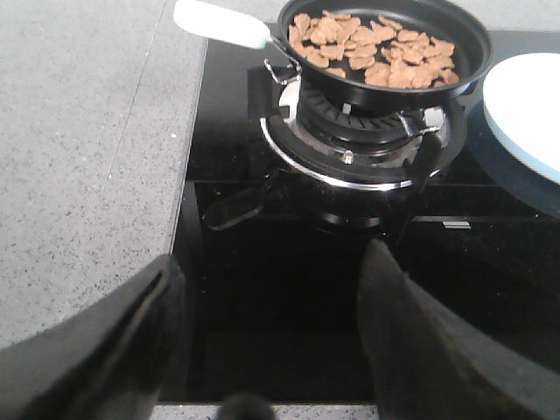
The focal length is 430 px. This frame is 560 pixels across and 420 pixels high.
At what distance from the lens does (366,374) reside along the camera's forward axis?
251 millimetres

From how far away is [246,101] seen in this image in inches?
16.34

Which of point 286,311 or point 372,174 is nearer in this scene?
point 286,311

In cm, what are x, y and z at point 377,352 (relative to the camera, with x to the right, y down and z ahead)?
(2.4, 4.0, 10.6)

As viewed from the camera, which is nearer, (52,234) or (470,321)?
(470,321)

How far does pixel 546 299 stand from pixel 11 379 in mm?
316

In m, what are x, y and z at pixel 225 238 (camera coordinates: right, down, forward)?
(-0.040, 0.034, 0.309)

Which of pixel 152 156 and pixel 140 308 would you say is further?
pixel 152 156

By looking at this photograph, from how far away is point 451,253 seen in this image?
30.9cm

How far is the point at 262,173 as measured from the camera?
352mm

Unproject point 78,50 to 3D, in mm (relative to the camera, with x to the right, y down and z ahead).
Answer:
(-216, -150, 462)

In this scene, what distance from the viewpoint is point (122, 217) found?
12.59 inches

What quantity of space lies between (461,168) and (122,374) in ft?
1.13

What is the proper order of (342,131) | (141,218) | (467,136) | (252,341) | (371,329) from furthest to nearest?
(467,136), (342,131), (141,218), (252,341), (371,329)

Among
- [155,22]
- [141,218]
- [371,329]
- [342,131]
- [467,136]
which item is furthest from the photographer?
[155,22]

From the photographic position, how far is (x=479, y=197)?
34.5cm

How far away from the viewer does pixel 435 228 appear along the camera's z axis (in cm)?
32.2

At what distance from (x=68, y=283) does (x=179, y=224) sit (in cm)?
8.1

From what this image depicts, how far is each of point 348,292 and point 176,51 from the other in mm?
328

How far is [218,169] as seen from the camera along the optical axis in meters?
0.35

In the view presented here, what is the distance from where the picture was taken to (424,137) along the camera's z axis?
29.9 centimetres

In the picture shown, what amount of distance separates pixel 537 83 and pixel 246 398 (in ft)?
1.32

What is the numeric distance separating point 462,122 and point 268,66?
7.37 inches
